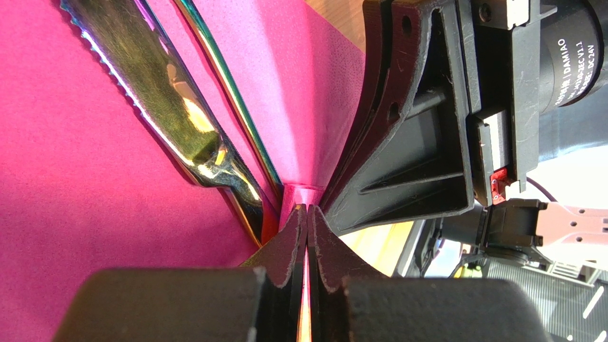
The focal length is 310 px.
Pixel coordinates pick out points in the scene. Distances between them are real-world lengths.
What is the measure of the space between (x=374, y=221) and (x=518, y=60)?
3.81 inches

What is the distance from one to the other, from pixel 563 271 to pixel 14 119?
5.160 meters

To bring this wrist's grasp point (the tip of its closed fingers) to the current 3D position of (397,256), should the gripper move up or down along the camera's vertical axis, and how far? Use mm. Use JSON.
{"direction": "down", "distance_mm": 77}

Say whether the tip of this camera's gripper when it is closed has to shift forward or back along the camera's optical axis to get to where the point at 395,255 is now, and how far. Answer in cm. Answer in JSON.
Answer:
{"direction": "forward", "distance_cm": 20.1}

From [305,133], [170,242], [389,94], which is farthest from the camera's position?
[305,133]

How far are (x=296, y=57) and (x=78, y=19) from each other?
0.086 meters

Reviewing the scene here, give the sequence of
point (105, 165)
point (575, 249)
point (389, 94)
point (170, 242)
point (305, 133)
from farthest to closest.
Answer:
point (575, 249)
point (305, 133)
point (389, 94)
point (170, 242)
point (105, 165)

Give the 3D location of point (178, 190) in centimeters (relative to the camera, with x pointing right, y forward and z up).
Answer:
(-4.2, 10.0, -0.5)

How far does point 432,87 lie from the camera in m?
0.123

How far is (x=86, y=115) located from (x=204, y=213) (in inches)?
1.92

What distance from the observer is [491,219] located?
42.6 centimetres

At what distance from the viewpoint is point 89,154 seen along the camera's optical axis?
0.077 metres

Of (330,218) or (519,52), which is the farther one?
(330,218)

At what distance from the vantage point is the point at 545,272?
12.826ft

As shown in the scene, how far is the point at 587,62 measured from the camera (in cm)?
12.1

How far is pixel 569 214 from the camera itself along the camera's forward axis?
0.357 m

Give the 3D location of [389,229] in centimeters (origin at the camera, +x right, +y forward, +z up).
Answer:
(8.2, 31.1, -5.6)

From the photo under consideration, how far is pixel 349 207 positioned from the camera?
160 mm

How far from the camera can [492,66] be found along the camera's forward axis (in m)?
0.118

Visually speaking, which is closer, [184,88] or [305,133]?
[184,88]

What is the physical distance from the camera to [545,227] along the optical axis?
370mm

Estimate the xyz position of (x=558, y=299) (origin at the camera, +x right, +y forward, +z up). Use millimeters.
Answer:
(3032, 3700, -1516)

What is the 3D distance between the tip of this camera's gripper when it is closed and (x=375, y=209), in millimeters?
39

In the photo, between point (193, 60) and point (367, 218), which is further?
point (367, 218)

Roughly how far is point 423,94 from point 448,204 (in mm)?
63

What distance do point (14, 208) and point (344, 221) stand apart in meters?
0.130

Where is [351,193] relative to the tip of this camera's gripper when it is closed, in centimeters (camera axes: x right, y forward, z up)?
(2.2, 0.5, 0.9)
